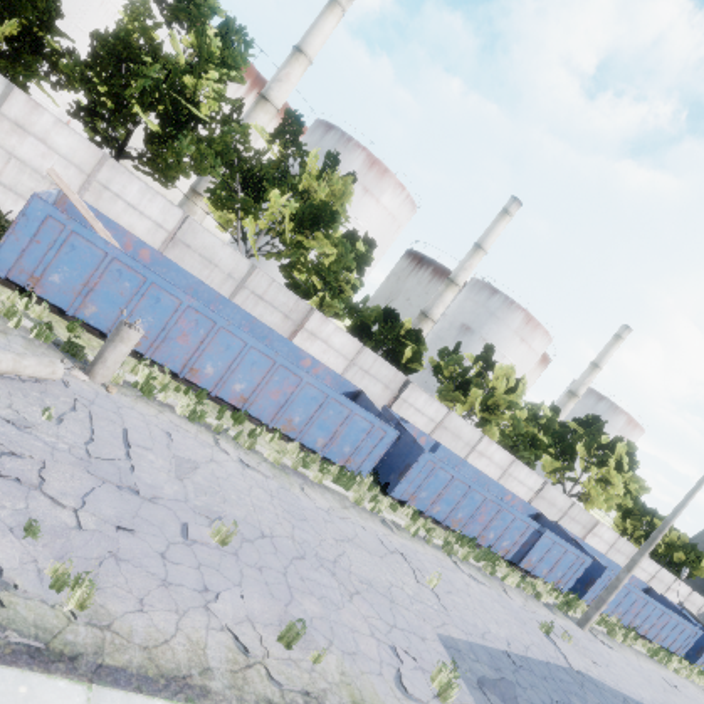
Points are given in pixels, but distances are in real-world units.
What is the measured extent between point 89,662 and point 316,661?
3.30 metres

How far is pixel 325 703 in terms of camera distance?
7.18 meters

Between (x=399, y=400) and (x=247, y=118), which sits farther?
(x=247, y=118)

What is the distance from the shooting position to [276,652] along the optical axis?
7.55 m

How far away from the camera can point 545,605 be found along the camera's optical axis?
781 inches

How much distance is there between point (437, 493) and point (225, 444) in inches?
357

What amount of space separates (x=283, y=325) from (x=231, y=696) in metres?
17.9

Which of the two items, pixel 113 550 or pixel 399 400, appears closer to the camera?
pixel 113 550

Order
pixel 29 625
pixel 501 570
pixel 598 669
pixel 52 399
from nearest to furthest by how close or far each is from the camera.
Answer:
pixel 29 625
pixel 52 399
pixel 598 669
pixel 501 570

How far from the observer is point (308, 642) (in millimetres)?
8166

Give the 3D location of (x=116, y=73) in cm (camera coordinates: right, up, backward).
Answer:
(-754, 900, -2032)

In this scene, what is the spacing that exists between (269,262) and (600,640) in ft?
140

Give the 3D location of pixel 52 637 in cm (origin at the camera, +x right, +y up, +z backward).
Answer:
(-310, -303, -578)

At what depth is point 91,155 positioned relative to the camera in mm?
20258

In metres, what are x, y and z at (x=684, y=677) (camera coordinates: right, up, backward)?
(17.85, -17.52, -24.91)

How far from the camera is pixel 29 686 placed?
16.8 ft

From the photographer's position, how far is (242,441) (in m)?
14.9

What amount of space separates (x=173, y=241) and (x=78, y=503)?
14.9 m

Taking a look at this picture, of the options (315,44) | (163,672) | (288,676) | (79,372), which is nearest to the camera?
(163,672)

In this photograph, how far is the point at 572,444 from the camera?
122 feet

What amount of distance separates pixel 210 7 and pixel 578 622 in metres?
28.6

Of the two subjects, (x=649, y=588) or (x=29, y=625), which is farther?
(x=649, y=588)

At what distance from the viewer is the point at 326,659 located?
26.7 feet
